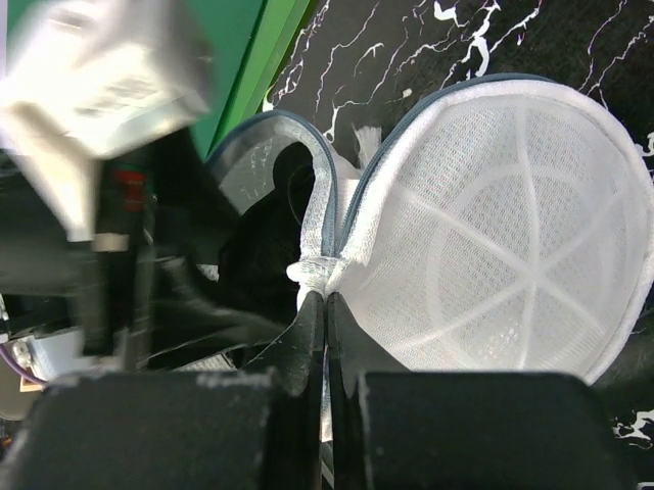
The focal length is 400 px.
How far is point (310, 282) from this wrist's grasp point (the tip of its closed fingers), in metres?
0.01

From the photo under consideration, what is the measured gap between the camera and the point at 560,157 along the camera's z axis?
0.598 ft

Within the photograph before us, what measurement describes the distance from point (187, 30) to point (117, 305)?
0.357 feet

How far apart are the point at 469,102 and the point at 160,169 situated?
0.14 metres

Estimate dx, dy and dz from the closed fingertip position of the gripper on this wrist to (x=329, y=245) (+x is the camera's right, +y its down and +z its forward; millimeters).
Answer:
(1, -21, 9)

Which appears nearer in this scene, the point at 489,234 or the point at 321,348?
the point at 321,348

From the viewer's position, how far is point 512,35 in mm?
214

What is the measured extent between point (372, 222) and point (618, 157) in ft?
0.44

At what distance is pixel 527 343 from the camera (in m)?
0.20

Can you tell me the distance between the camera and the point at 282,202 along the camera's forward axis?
214 millimetres

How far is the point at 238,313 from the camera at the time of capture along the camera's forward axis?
0.638ft

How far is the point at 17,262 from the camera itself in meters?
0.14

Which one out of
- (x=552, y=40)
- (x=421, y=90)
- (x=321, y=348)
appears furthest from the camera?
(x=421, y=90)

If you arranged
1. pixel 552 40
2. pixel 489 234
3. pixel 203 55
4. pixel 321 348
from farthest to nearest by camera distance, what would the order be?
pixel 552 40
pixel 489 234
pixel 203 55
pixel 321 348

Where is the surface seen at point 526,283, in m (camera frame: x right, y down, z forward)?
(0.093, 0.016, 0.190)

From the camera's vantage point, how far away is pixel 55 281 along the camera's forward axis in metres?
0.15

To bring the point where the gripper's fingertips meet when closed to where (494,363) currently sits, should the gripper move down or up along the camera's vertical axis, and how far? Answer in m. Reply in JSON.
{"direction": "down", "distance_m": 0.036}

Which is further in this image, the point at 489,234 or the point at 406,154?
the point at 489,234

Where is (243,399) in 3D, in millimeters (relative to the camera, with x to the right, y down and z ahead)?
(-7, 12, 33)

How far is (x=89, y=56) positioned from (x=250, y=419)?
0.10 metres

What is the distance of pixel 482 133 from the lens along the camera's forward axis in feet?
0.55

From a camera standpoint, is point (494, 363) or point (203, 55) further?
point (494, 363)

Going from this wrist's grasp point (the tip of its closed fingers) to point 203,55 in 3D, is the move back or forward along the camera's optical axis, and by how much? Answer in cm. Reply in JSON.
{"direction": "back", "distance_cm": 3.4}

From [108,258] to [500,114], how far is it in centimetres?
16.5

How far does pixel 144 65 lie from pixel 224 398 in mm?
98

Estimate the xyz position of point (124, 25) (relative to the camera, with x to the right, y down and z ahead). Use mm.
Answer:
(-50, -54, 95)

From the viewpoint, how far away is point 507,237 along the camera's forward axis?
0.597 feet
